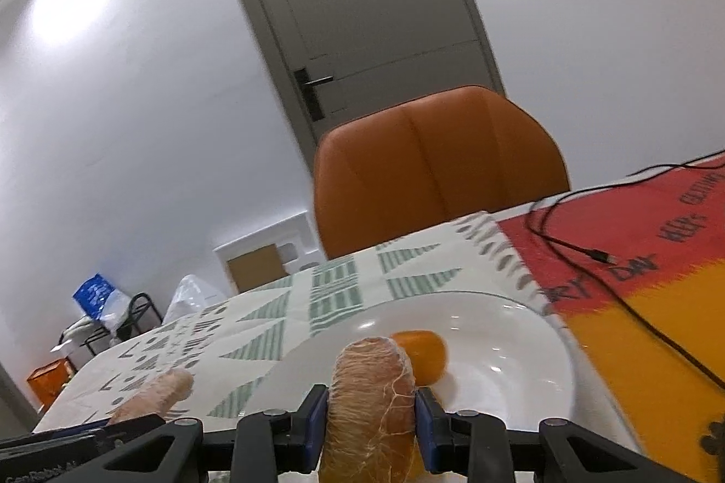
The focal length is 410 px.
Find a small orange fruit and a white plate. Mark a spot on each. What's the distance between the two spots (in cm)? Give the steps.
Small orange fruit: pixel (424, 346), depth ≈ 25.7 cm
White plate: pixel (510, 366), depth ≈ 23.8 cm
Offset in the image plane ≈ 5.2 cm
Depth offset = 25.7 - 23.8 = 1.9 cm
Distance = √(offset in the image plane² + depth offset²) = √(5.2² + 1.9²) = 5.5 cm
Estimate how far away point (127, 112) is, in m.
1.445
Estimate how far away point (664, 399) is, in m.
0.193
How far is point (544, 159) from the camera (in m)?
0.680
